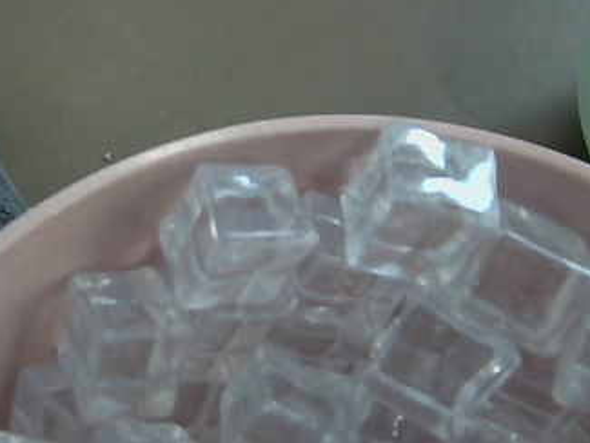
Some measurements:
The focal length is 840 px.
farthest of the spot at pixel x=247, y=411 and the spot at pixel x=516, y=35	spot at pixel x=516, y=35
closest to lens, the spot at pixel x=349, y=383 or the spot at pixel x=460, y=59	spot at pixel x=349, y=383
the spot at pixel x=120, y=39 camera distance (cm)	28.1
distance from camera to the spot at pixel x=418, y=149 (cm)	16.9
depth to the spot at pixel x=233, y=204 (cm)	16.7
